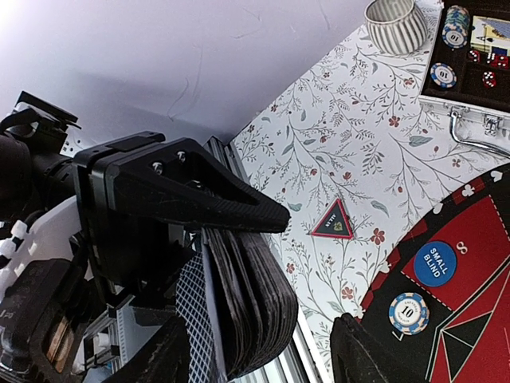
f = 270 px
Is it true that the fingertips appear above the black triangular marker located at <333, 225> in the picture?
Nope.
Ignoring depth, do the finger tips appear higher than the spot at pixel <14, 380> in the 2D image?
Yep.
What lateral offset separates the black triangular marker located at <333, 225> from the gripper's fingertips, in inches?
4.0 inches to the right, more or less.
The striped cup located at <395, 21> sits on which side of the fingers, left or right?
Should be right.
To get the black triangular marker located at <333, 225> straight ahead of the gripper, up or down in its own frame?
Shift down.
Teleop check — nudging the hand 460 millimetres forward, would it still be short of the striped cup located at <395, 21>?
nope
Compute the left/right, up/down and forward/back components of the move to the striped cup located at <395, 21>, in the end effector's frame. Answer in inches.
It's 7.8 inches to the right, 6.9 inches up and 12.3 inches forward in the gripper's frame.
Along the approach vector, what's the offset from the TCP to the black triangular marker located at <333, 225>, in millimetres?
Roughly 230 millimetres ahead of the tips.
